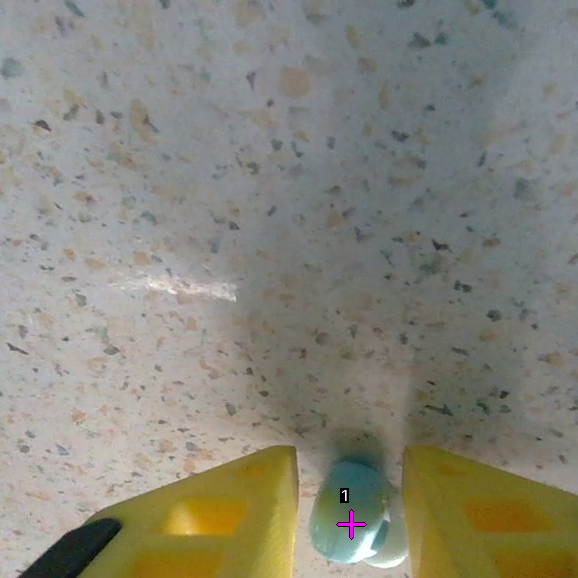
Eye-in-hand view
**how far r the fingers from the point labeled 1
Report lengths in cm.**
1.0 cm

